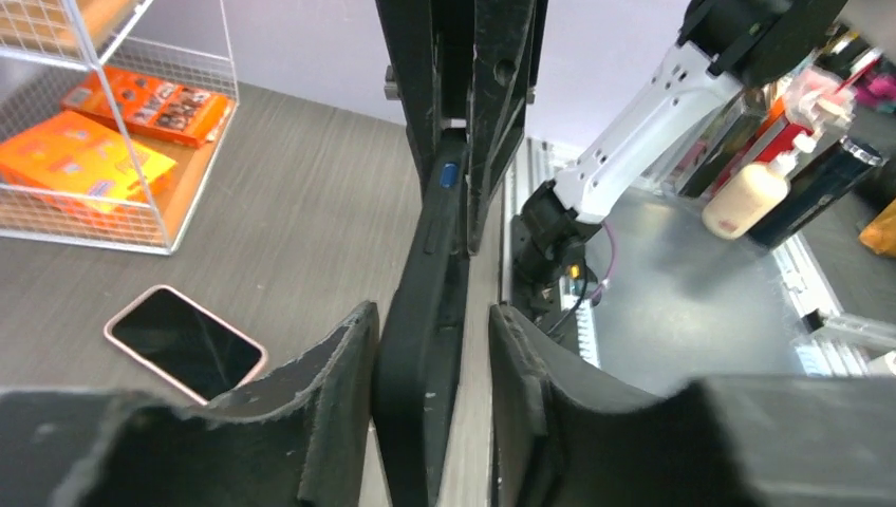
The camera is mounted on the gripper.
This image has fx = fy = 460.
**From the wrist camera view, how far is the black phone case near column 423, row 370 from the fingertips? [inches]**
1.4

